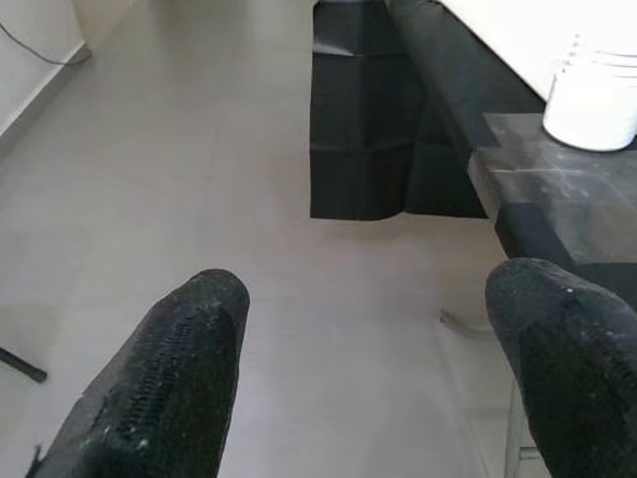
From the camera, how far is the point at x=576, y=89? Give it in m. 0.276 m
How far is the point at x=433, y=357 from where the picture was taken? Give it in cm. 99.1 cm
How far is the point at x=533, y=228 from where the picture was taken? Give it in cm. 23.8 cm
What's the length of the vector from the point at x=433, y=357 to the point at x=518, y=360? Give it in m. 0.949 m
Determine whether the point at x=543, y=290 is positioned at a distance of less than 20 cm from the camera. yep
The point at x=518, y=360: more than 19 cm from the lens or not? nope
